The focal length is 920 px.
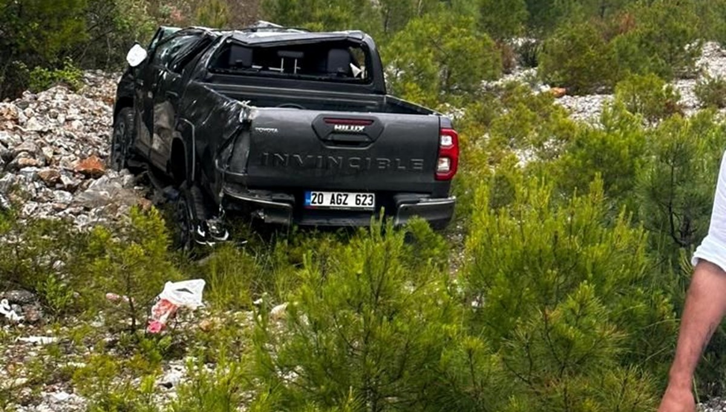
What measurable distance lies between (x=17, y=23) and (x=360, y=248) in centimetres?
1261

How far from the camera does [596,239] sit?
3.80m

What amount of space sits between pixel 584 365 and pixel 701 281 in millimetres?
817

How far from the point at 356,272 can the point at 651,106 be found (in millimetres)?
12958

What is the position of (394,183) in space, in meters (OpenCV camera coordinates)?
(0.24, -0.17, 6.95)

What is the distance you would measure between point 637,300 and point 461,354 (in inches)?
39.7

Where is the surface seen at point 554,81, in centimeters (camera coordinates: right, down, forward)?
(448, -290, 2150)

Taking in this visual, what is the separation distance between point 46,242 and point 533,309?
4.15 metres

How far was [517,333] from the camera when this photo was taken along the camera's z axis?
11.2 feet

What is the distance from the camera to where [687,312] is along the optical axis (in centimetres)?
263

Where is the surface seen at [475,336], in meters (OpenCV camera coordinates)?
(0.45, 0.52, 3.63)

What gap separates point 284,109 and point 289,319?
3.25 m

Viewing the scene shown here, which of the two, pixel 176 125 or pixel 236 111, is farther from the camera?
pixel 176 125

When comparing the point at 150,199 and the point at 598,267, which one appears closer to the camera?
the point at 598,267

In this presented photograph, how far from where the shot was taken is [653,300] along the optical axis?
4.16 m

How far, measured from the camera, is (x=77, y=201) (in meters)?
8.60

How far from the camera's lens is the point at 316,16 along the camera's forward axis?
1928 cm

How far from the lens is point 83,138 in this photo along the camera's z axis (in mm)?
11375

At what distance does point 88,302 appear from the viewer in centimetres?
595

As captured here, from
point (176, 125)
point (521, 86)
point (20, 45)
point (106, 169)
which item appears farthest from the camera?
point (521, 86)

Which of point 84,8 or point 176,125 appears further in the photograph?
point 84,8

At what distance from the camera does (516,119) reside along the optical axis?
43.1 ft

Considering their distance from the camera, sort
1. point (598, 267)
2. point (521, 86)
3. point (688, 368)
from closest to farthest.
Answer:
1. point (688, 368)
2. point (598, 267)
3. point (521, 86)
